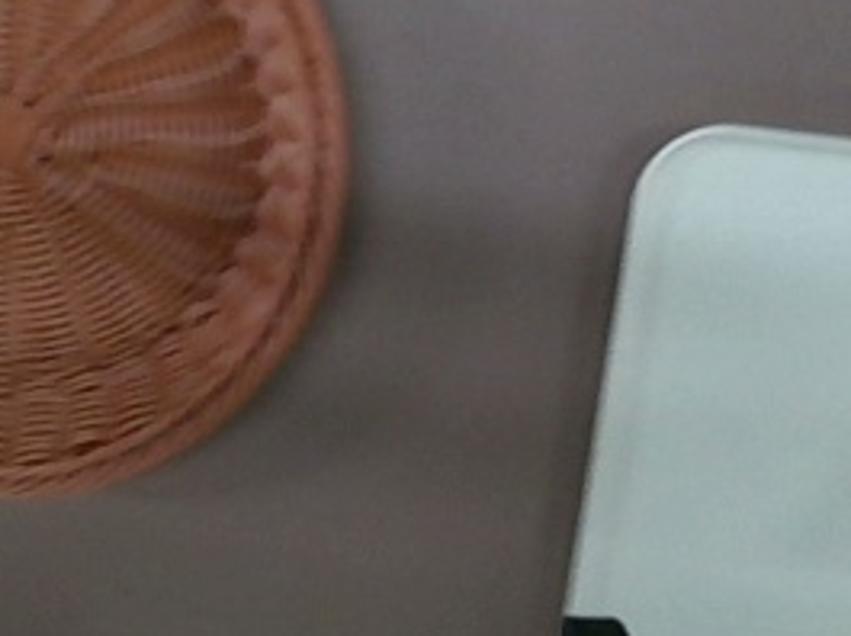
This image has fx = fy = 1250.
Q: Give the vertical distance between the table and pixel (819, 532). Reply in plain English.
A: Relative to the table, the height of pixel (819, 532) is 0.0cm.
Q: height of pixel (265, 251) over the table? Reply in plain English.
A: Measured up from the table, pixel (265, 251) is at 3.8cm.
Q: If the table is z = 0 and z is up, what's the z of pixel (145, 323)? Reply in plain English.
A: Relative to the table, the height of pixel (145, 323) is 1.5cm.
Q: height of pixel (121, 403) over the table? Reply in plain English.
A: Relative to the table, the height of pixel (121, 403) is 3.5cm.
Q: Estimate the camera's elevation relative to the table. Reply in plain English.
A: The camera is 52.6cm above the table.
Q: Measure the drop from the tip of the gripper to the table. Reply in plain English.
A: To bring its tips level with the table, the hand must descend 37.8cm.
